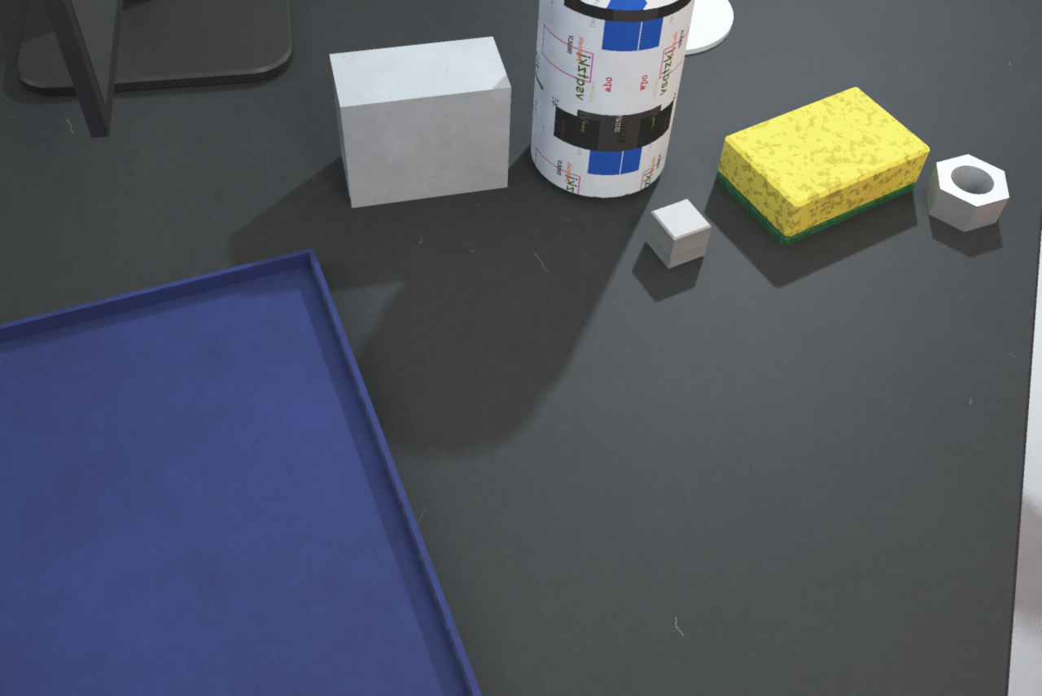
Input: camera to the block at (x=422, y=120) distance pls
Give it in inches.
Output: 22.5
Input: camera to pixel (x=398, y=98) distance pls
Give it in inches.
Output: 22.0
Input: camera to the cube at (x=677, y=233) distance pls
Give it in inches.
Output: 22.5
